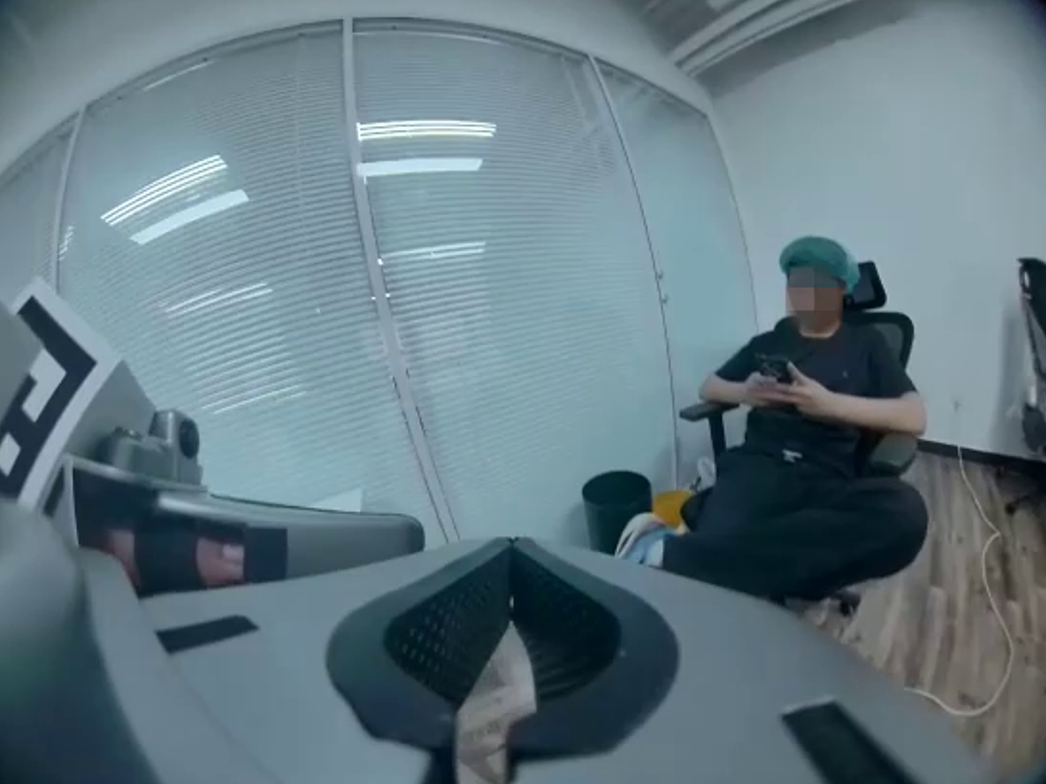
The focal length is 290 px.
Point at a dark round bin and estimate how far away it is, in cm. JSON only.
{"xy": [617, 497], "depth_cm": 94.1}
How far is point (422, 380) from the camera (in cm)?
75.0
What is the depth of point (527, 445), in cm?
91.6
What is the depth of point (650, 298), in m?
1.086
